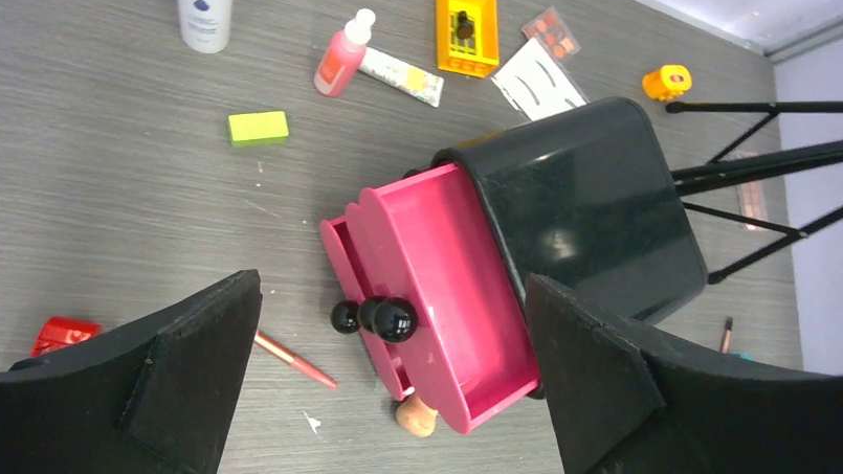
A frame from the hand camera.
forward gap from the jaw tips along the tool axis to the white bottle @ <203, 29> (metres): 0.300
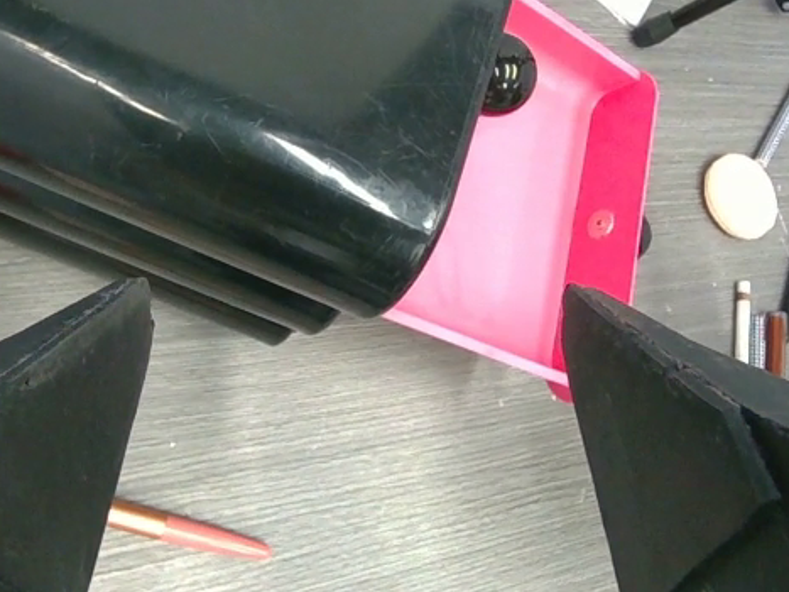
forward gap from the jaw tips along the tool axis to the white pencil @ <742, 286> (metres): 0.186
